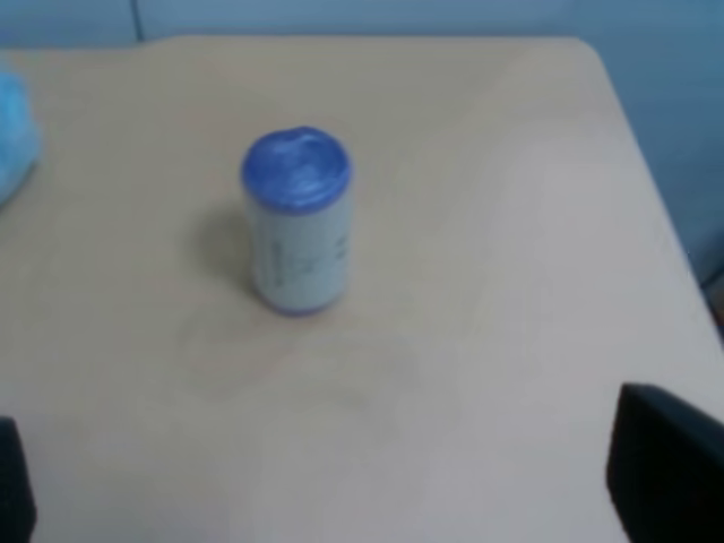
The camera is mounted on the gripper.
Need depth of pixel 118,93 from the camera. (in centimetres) About 55.8 cm
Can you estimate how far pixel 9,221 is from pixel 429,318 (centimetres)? About 29.4 cm
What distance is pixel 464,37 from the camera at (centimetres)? About 63.1 cm
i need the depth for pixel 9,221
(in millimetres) About 480 mm
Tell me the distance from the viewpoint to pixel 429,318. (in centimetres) About 46.0 cm
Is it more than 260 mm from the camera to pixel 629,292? Yes
